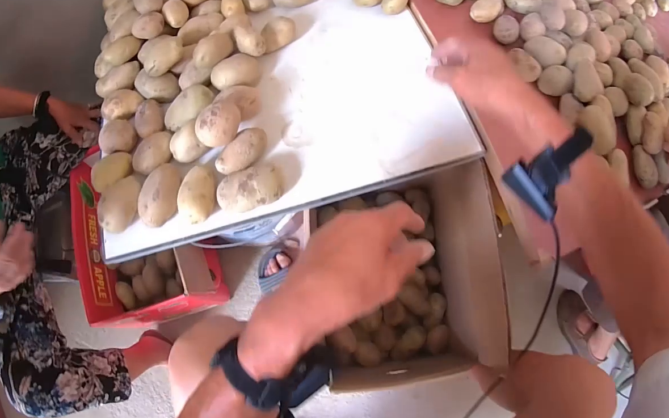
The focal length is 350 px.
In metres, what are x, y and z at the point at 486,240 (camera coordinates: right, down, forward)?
(0.227, 0.051, 0.487)

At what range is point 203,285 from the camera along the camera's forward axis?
2.271 feet

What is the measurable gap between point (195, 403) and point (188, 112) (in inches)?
14.89

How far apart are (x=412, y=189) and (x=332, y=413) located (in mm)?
562

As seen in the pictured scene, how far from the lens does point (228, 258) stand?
32.00 inches

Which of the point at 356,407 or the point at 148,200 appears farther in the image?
the point at 356,407

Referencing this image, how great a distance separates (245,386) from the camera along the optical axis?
0.758ft

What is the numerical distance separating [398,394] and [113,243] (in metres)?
0.69

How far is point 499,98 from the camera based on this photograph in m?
0.28

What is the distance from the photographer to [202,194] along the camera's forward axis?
1.399 ft

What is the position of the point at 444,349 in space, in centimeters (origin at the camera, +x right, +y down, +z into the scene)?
(23.1, 31.0, 68.5)

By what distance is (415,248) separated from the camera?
298 millimetres

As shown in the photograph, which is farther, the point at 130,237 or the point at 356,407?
the point at 356,407

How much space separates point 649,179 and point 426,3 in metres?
0.51

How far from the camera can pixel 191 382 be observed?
0.29m

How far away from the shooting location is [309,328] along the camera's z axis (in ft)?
0.75

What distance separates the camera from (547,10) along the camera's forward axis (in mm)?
451

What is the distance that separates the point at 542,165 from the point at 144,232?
0.49 meters

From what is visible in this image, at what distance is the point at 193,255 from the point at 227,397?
50.0 centimetres

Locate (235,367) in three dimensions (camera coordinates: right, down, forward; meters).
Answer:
(-0.075, 0.119, 0.234)
